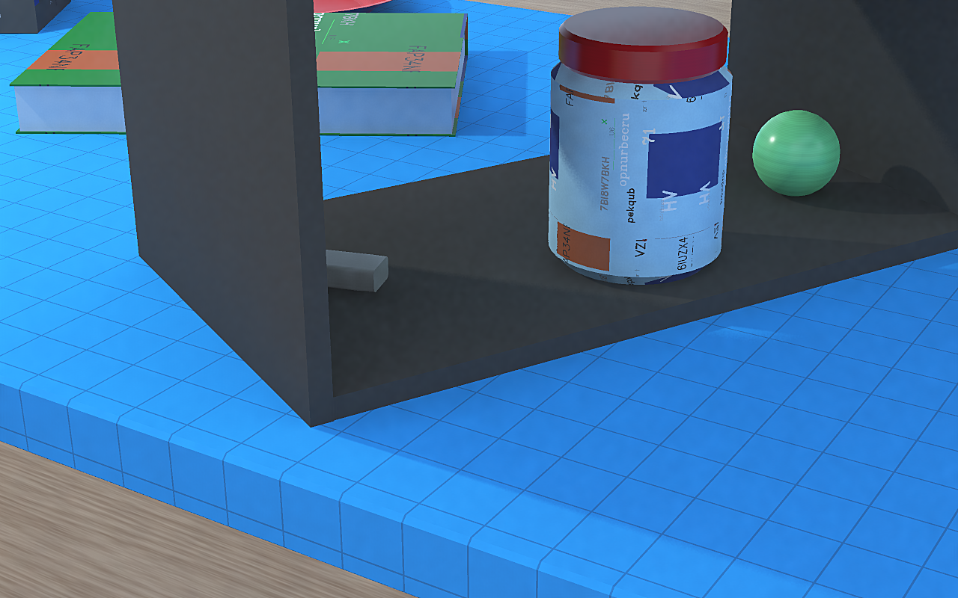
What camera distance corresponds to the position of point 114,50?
0.879 m

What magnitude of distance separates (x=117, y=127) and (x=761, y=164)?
0.354 meters

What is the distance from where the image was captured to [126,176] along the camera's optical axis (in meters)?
0.765

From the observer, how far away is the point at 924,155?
695mm

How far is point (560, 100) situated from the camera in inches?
23.59

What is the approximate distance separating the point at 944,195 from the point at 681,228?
160mm

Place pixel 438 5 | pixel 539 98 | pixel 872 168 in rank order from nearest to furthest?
1. pixel 872 168
2. pixel 539 98
3. pixel 438 5

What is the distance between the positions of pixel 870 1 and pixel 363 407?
0.331m

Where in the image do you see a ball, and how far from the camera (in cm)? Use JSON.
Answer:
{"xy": [796, 153], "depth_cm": 68.3}

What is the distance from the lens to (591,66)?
1.912 ft

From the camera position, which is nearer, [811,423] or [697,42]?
[811,423]

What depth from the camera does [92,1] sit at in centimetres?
111.0

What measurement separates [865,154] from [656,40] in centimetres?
19.2

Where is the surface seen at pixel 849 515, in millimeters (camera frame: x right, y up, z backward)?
(116, -68, -474)

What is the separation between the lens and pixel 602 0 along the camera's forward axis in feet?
16.399

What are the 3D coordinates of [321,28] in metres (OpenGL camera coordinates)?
(-0.096, 0.165, -0.923)

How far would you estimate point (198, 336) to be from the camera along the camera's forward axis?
0.594m
